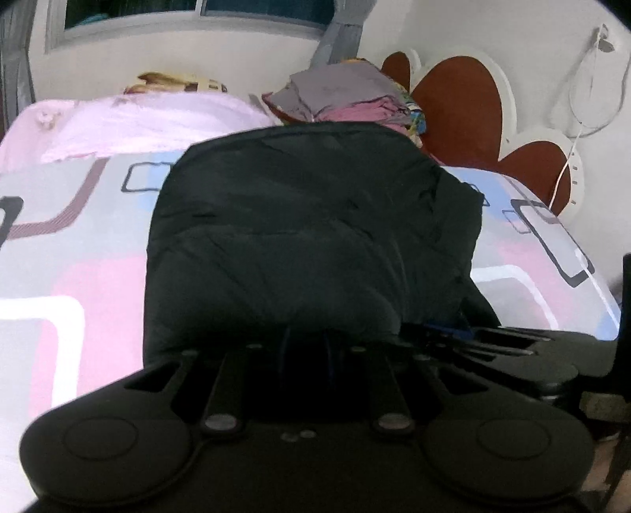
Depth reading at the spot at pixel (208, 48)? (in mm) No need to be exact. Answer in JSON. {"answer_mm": 1033}
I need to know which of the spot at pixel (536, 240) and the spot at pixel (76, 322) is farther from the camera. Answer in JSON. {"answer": "spot at pixel (536, 240)"}
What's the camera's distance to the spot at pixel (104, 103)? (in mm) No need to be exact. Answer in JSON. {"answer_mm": 386}
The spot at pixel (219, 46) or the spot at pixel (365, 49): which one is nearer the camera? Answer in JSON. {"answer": "spot at pixel (219, 46)"}
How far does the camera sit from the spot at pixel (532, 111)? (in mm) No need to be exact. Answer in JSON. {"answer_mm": 709}
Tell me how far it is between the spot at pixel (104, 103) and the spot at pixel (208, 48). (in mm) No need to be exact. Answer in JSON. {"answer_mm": 999}
